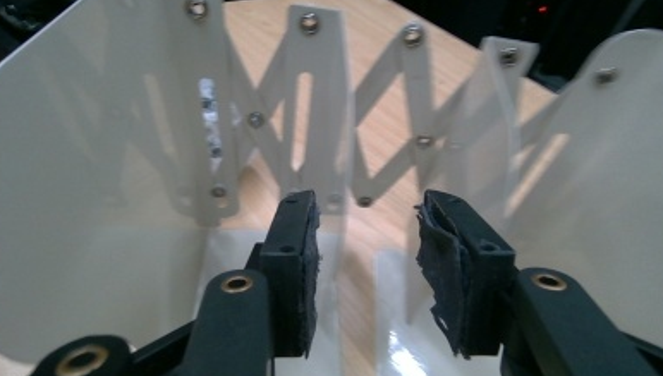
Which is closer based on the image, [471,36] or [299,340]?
[299,340]

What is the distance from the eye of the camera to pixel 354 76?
437 millimetres

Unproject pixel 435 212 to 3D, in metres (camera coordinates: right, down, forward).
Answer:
(0.028, 0.006, 0.099)

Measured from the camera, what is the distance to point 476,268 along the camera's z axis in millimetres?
74

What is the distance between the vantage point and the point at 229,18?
19.68 inches

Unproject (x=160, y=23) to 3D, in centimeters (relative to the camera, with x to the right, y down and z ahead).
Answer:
(-7.6, -7.4, 16.8)

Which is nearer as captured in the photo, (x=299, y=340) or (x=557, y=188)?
(x=299, y=340)

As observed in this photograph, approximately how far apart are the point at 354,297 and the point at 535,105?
35.6 centimetres

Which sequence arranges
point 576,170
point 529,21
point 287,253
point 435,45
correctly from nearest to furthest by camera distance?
point 287,253 < point 576,170 < point 435,45 < point 529,21

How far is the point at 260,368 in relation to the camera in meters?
0.05

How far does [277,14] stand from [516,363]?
0.55m

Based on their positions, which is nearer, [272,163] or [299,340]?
[299,340]

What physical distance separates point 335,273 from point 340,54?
0.14 meters

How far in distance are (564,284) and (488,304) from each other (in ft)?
0.05

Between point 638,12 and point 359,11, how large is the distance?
1731 mm

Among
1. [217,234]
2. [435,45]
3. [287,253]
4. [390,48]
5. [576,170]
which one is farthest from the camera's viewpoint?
[435,45]

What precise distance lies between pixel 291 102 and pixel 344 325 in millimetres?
135

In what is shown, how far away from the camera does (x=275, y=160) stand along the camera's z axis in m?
0.22

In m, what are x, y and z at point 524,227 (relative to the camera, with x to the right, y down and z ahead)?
(0.126, 0.026, 0.239)

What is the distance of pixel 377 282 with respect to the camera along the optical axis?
24.9 centimetres

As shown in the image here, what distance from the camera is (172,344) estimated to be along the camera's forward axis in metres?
0.06

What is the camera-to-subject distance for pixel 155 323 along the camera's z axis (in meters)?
0.21

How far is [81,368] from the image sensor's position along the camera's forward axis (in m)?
0.06
